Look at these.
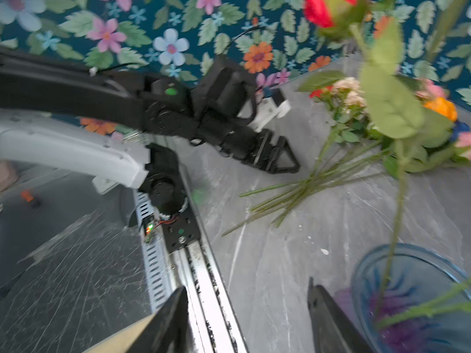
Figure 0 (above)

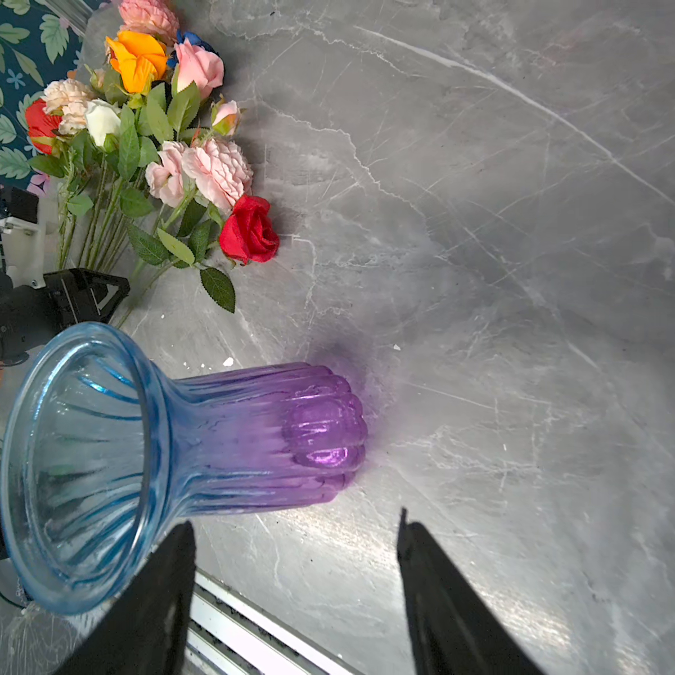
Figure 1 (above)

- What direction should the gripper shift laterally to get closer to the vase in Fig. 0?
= right
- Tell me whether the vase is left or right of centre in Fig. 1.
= left
